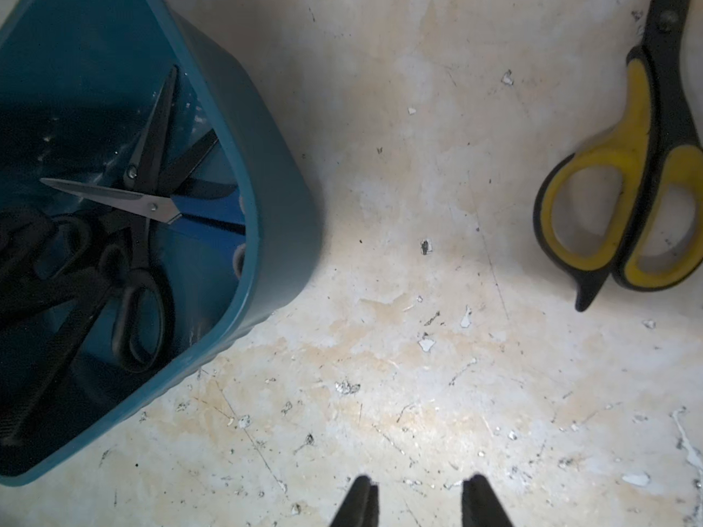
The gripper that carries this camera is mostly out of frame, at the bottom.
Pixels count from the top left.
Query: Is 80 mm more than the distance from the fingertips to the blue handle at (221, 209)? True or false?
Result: False
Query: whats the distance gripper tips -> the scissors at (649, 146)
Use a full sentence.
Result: From the end effector fingertips to the scissors at (649, 146) it is 146 mm.
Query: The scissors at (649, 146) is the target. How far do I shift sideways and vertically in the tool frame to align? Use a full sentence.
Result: In the end effector's frame, pointing the fingers straight at the scissors at (649, 146) calls for a shift of 93 mm to the right and 71 mm up.
